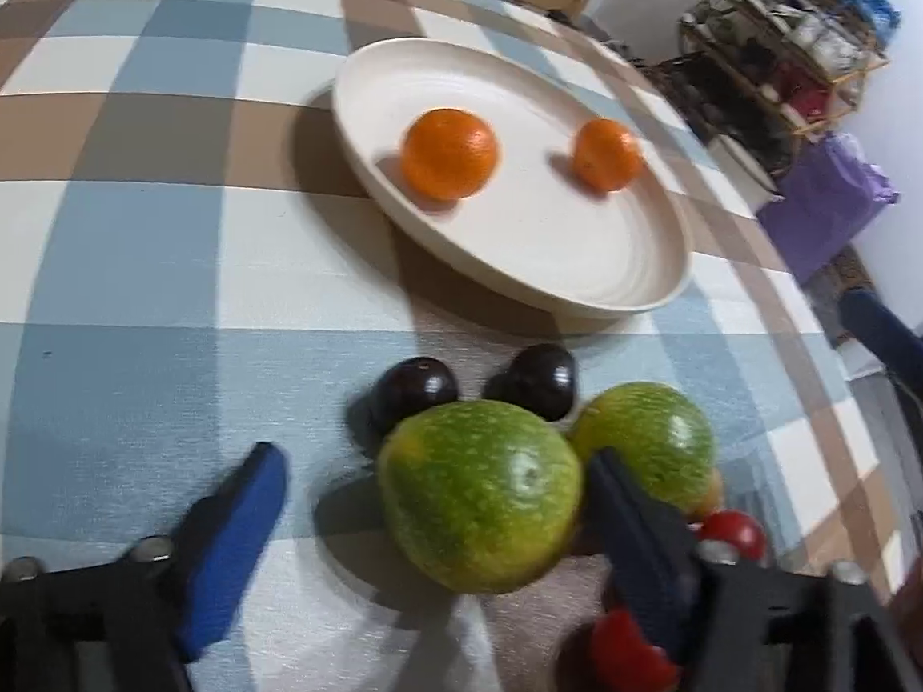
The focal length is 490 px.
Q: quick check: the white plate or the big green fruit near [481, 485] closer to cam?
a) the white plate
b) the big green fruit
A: b
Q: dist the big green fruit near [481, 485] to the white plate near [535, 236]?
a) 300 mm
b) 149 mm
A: b
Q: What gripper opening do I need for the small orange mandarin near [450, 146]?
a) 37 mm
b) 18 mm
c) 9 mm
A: a
